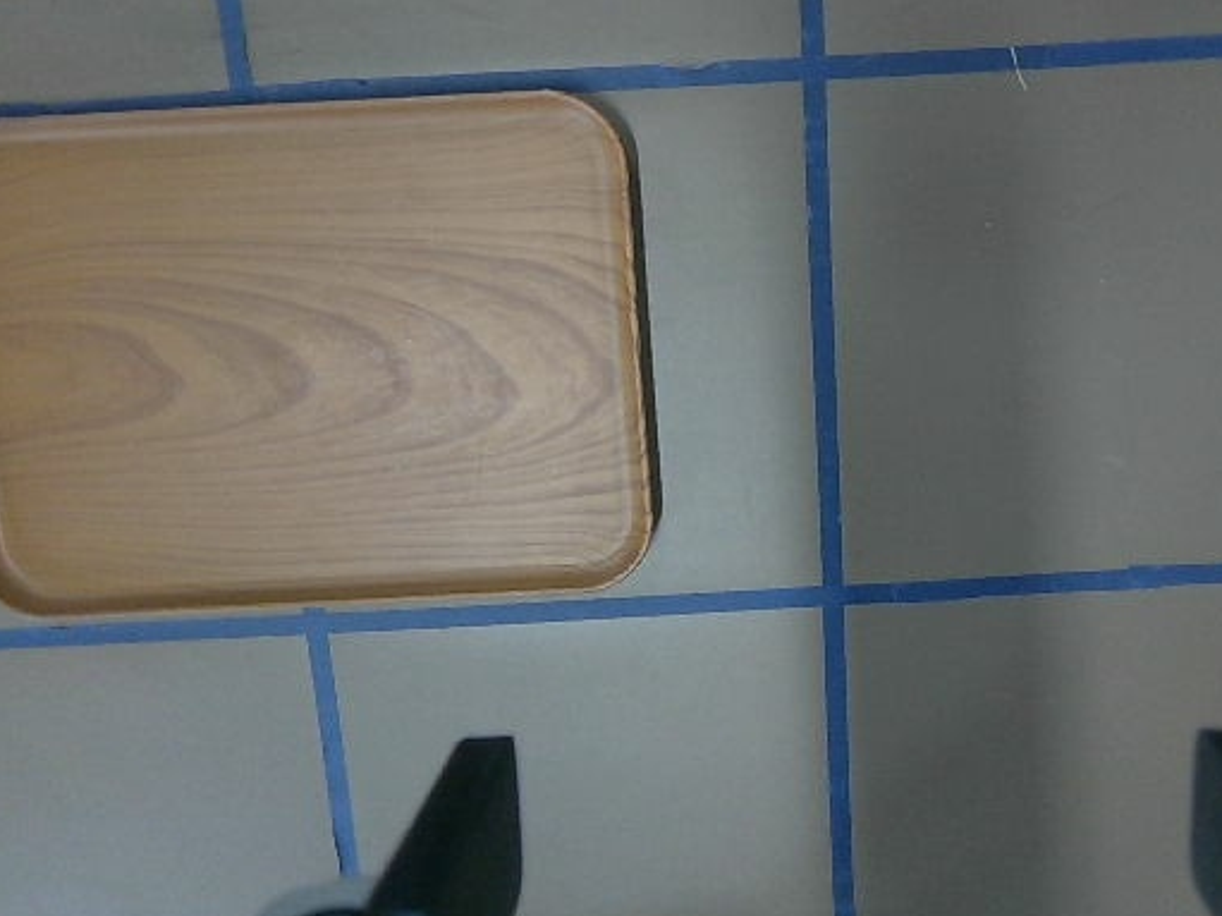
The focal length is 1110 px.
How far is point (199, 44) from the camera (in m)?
0.462
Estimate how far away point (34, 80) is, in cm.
46.4
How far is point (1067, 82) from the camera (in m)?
0.471
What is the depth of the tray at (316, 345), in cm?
50.0
